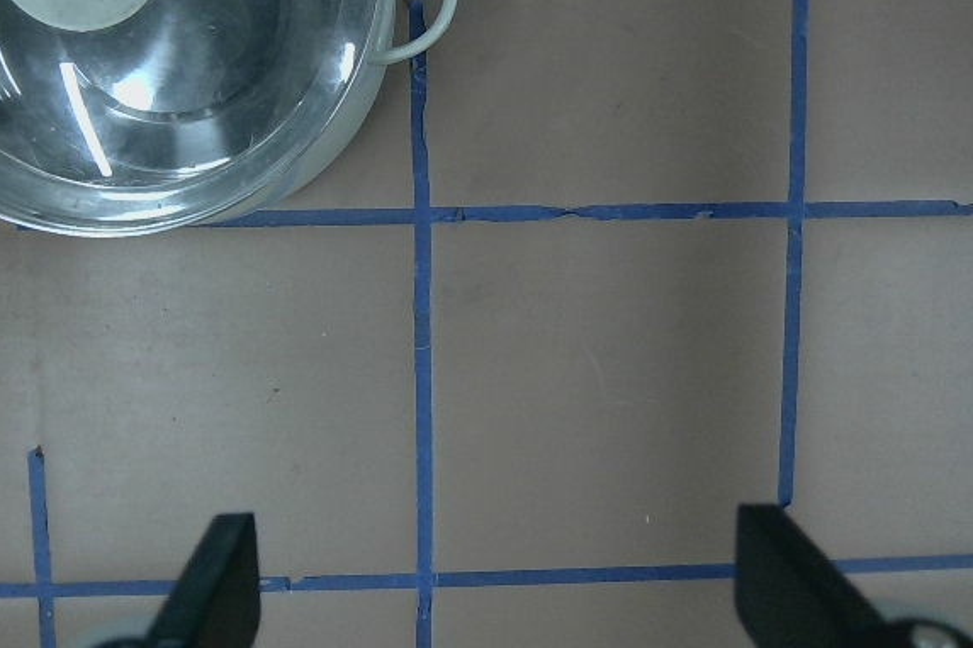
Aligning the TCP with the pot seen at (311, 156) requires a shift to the left.
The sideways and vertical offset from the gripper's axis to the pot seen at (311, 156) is 7.2 centimeters left and 7.8 centimeters up.
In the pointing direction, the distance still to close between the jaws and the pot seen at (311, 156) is 23.2 centimeters.
